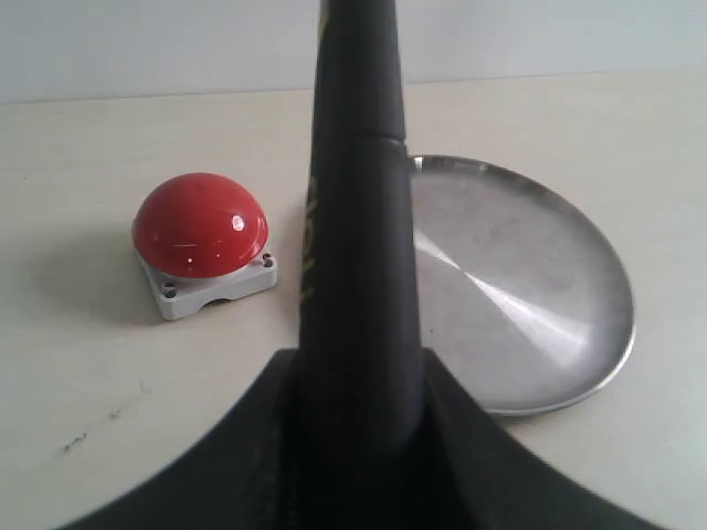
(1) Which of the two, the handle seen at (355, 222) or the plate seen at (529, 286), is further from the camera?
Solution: The plate.
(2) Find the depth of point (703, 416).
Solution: 15.2 inches.
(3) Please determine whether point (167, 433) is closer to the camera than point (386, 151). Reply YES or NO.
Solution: NO.
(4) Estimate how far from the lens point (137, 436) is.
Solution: 13.1 inches.
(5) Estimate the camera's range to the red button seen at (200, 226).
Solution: 14.7 inches.
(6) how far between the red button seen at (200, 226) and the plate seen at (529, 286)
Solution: 10.6 inches.
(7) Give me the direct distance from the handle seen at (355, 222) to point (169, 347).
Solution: 12.4 inches.
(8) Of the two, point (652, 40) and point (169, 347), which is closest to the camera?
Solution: Point (169, 347).
